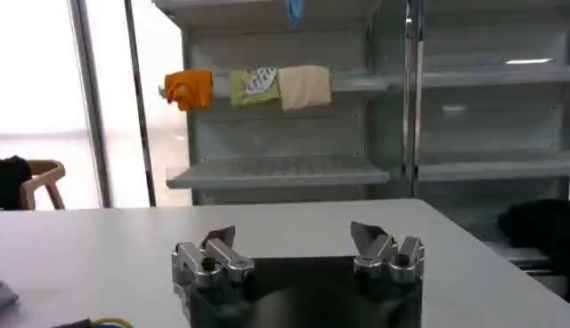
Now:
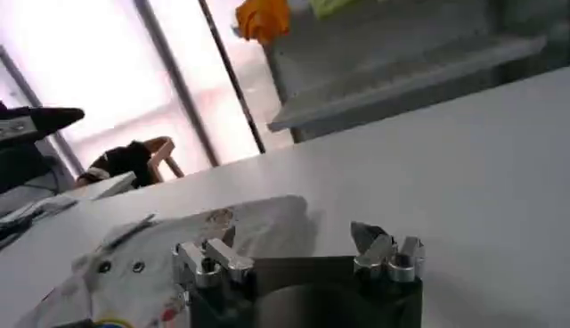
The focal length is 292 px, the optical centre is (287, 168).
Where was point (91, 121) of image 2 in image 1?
out of view
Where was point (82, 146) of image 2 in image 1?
out of view
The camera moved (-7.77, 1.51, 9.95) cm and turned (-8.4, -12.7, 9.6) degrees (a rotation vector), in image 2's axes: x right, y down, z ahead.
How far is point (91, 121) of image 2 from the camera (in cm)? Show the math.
Same point in image 1: out of view, so can't triangulate
Estimated depth ≈ 206.0 cm
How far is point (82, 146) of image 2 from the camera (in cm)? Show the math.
Same point in image 1: out of view, so can't triangulate
Estimated depth ≈ 215.6 cm
